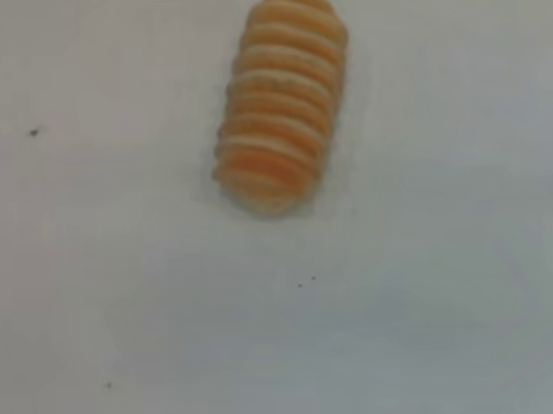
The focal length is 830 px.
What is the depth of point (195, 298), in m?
0.450
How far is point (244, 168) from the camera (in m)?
0.446
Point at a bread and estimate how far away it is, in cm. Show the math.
Position in the image: (288, 68)
Endpoints: (227, 92), (335, 114)
Apparent size = sqrt((335 - 227)**2 + (114 - 92)**2) = 110 px
Real size ~ 6.2 cm
Depth = focal length * real size / apparent size = 830 * 6.2 / 110 = 46.8 cm
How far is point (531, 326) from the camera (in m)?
0.450
